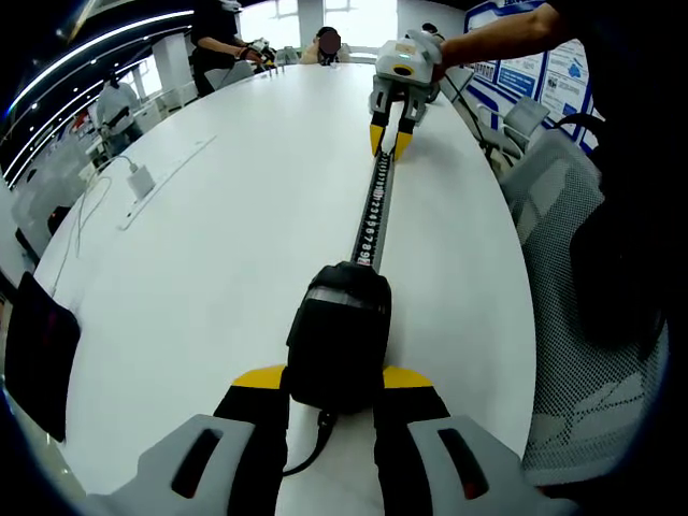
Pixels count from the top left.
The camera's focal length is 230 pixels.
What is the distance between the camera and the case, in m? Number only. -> 0.091
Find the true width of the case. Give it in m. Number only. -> 0.042
